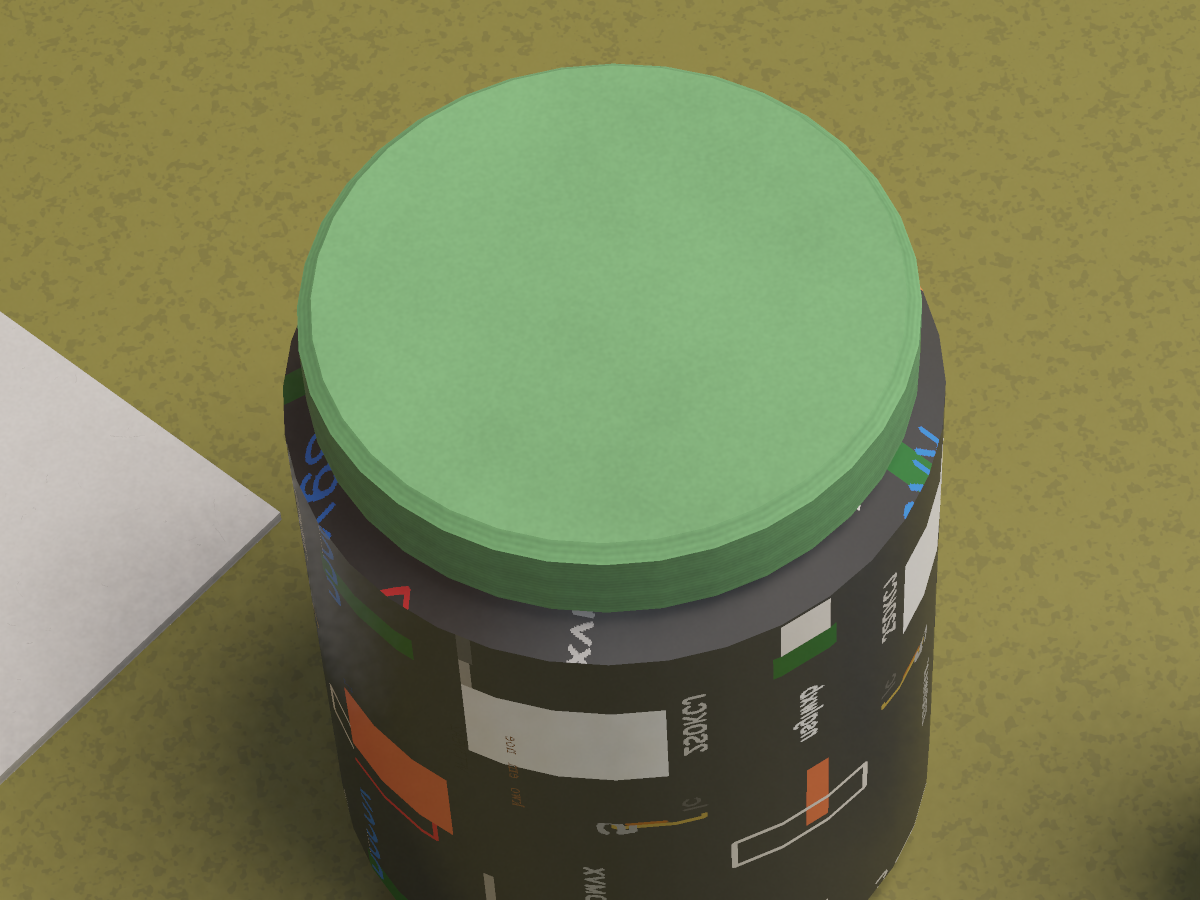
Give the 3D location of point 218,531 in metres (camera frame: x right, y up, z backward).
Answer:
(-0.060, -0.013, -0.705)

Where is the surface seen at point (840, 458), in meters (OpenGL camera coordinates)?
(0.031, -0.001, -0.568)

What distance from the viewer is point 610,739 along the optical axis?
1.933ft

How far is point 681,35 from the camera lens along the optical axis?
763mm

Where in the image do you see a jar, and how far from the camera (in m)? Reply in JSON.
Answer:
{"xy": [621, 497], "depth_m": 0.565}

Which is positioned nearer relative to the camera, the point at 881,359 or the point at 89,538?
the point at 881,359

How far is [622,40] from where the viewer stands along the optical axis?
76.3 cm

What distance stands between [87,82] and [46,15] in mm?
17

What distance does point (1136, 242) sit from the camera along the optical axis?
734 mm

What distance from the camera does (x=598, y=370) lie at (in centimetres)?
57.6

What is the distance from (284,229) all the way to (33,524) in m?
0.071

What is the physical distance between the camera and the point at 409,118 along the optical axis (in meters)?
0.754

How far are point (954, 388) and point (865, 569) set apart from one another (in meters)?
0.140

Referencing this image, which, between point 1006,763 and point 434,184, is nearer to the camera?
point 434,184

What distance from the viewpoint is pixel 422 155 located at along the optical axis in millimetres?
598

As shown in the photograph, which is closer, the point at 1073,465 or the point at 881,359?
the point at 881,359

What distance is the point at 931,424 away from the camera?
23.32 inches
